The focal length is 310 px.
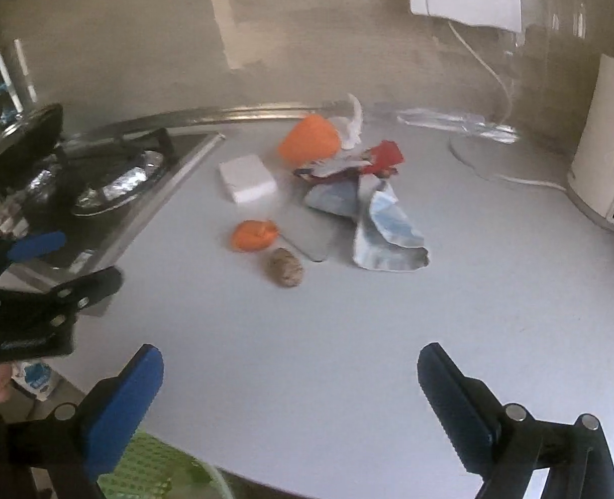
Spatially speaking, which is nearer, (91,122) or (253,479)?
(253,479)

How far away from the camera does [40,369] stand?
3.099 feet

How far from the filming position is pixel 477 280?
10.93 inches

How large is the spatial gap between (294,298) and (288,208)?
13.7 cm

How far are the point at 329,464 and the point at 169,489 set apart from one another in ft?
1.568

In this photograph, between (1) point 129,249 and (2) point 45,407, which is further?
(2) point 45,407

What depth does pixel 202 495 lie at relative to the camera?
399 millimetres

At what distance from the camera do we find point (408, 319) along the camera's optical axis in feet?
0.844

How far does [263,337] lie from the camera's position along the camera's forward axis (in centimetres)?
25.8

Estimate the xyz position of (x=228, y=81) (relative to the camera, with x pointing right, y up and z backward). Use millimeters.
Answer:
(-161, 358, -573)

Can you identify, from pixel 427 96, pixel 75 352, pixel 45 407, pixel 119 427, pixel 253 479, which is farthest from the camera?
pixel 45 407

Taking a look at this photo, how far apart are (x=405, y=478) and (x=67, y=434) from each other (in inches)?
8.12

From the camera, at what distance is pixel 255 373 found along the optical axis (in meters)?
0.235

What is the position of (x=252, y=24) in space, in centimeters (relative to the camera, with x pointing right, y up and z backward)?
(-9.5, 42.9, -46.9)

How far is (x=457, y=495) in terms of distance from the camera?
14.6 centimetres

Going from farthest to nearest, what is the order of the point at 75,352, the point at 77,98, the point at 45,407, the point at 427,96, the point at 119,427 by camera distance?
the point at 45,407 > the point at 77,98 > the point at 427,96 > the point at 75,352 > the point at 119,427

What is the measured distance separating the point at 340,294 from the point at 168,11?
0.659 m

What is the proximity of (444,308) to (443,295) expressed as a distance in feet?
0.049

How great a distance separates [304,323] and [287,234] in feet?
0.386

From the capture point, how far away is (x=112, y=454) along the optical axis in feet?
0.188

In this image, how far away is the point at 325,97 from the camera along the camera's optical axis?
1.820 ft

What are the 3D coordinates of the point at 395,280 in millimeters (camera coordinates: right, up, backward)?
(85, -29, -289)
